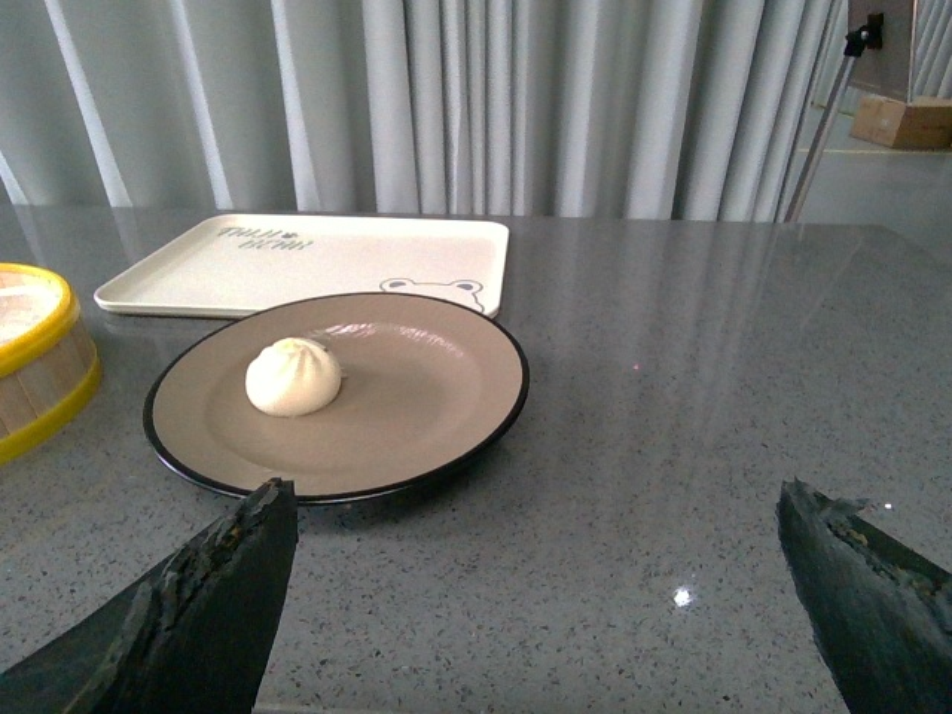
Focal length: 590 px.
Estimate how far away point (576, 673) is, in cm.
24.3
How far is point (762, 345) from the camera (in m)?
0.483
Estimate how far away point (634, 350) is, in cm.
47.9
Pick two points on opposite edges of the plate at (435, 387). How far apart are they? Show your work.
True size ~ 21.6 cm
Opposite edges: (147, 434), (527, 363)
Apparent size = sqrt((527 - 147)**2 + (434 - 363)**2) = 387 px
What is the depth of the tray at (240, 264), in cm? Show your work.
True size ~ 37.5 cm
Opposite edges: (134, 266), (503, 266)
Apparent size = 503 - 134 = 369 px
Depth = focal length * true size / apparent size = 590 * 37.5 / 369 = 60.0 cm
